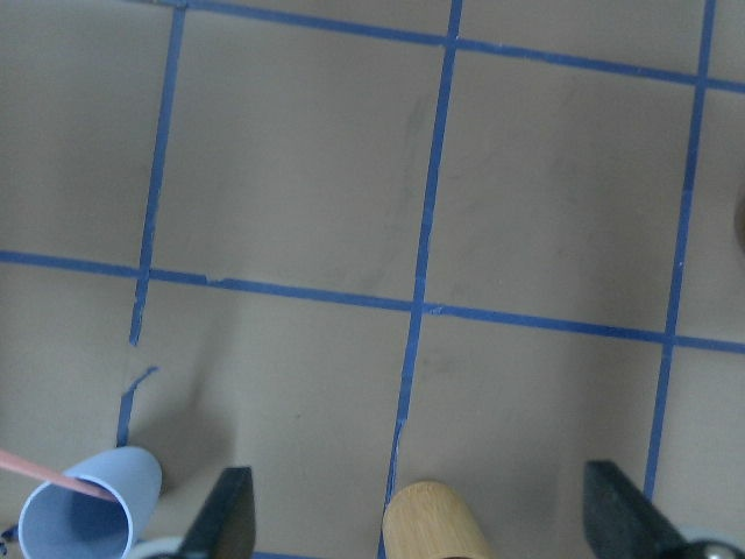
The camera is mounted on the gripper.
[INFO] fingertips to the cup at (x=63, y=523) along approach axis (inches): 9.5
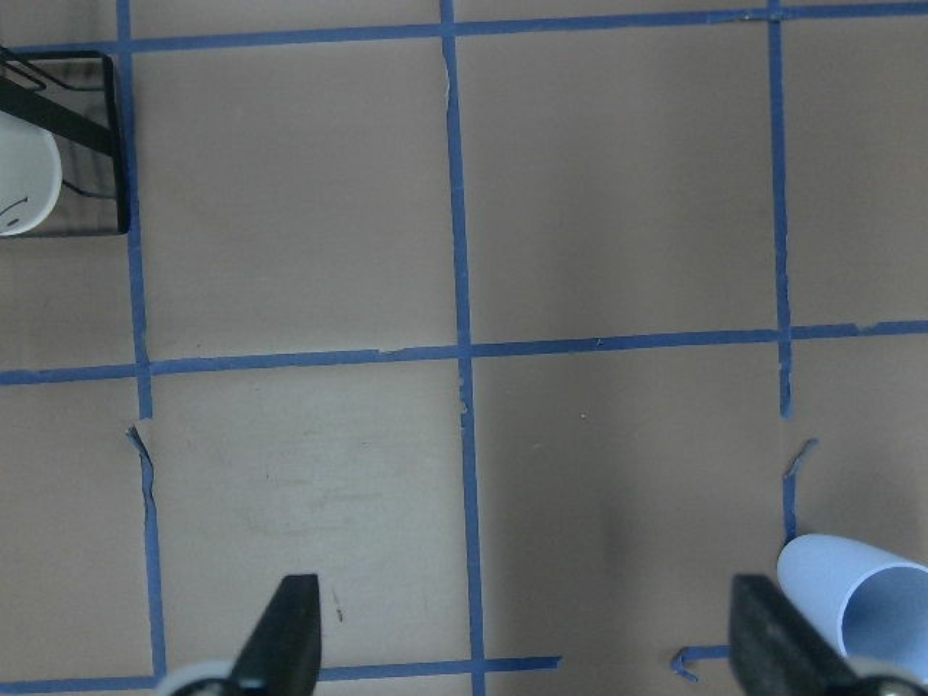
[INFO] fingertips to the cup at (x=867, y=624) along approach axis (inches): 11.6
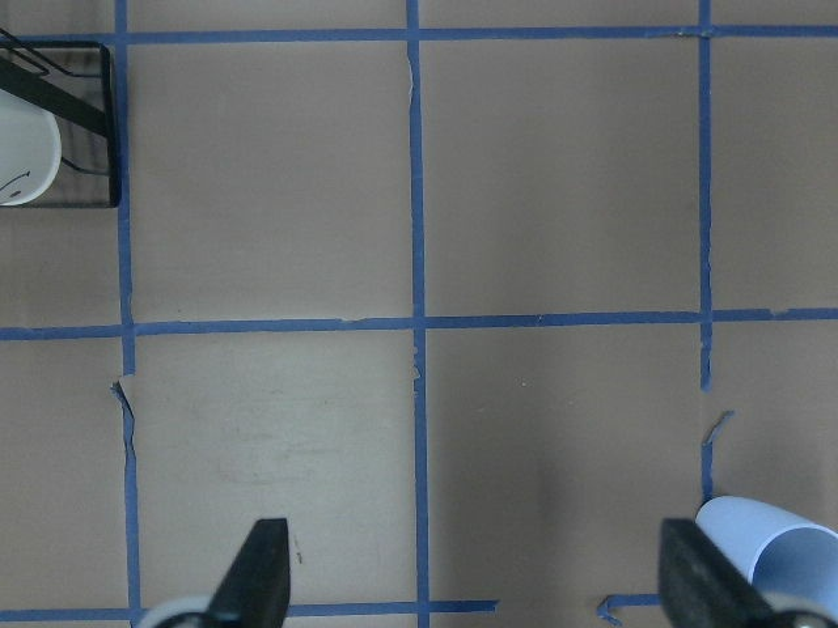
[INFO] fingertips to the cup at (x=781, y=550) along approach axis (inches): 11.9
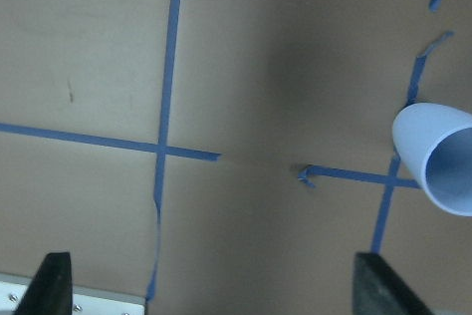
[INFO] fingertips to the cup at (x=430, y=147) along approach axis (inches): 8.0
